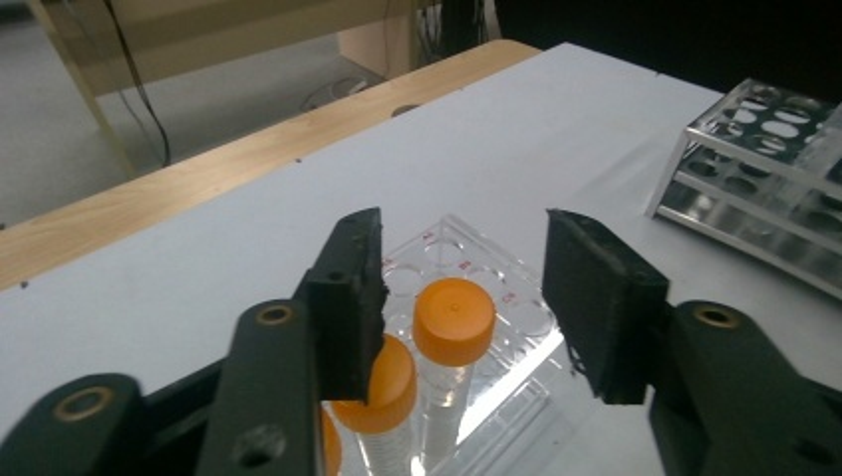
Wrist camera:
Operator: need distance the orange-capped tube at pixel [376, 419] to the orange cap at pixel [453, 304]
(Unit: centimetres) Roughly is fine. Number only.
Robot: 3
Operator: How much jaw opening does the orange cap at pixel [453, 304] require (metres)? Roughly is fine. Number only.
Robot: 0.02
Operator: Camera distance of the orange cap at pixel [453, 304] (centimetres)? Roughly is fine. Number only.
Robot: 11
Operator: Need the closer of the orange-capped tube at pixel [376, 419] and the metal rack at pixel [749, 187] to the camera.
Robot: orange-capped tube
